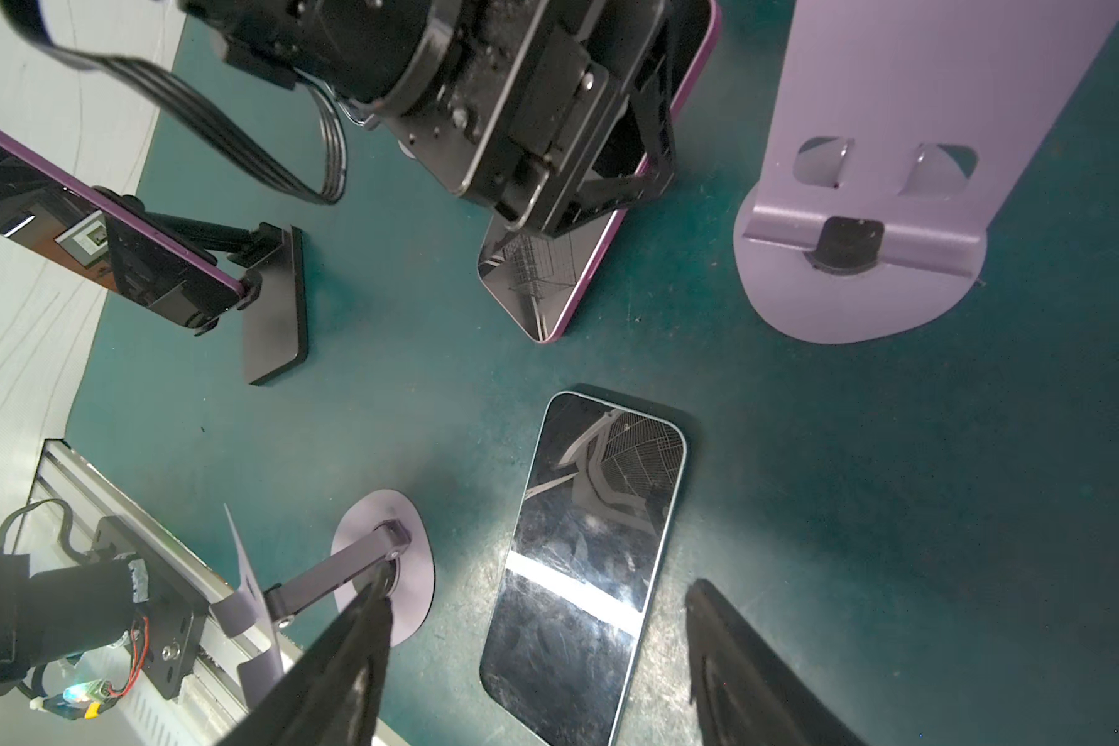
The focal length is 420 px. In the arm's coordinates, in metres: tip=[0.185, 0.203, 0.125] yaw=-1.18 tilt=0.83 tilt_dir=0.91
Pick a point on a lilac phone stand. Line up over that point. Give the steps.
Lilac phone stand: at (924, 95)
Going straight down, the gripper lands at: (647, 538)
Error right in the picture ≈ 0.093 m
Error up in the picture ≈ 0.111 m
Picture right, in the arm's axes = (cos(yaw), sin(yaw)) = (cos(-1.18), sin(-1.18)) = (0.381, -0.925)
Picture up, in the arm's axes = (-sin(yaw), cos(yaw)) = (0.925, 0.381)
Move = error right × picture right + error up × picture up = 0.093 × (0.381, -0.925) + 0.111 × (0.925, 0.381) = (0.138, -0.044) m
Goal = tip + move = (0.185, 0.203) + (0.138, -0.044) = (0.323, 0.159) m
Length of the move = √(0.138² + (-0.044)²) = 0.145 m
Lined up to begin with (within 0.02 m)? 0.145 ≥ 0.02, so no
